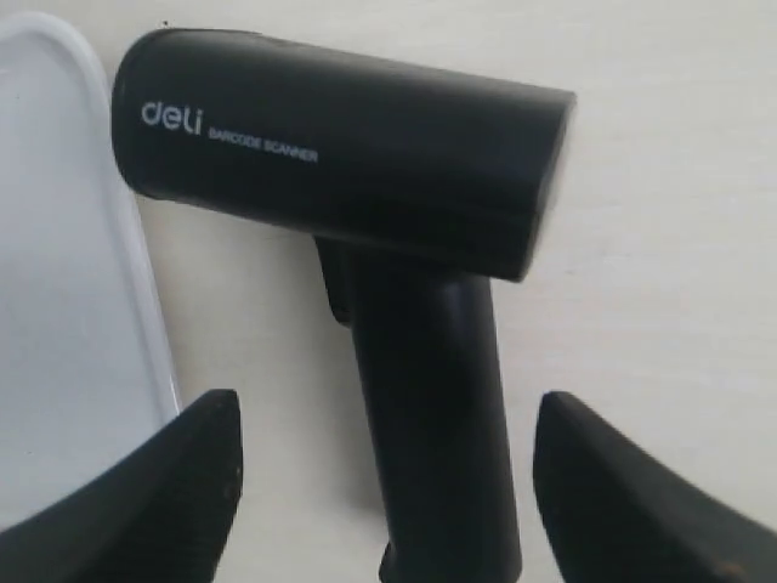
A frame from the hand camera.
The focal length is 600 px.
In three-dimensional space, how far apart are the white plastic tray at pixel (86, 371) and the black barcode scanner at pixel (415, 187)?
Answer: 190 millimetres
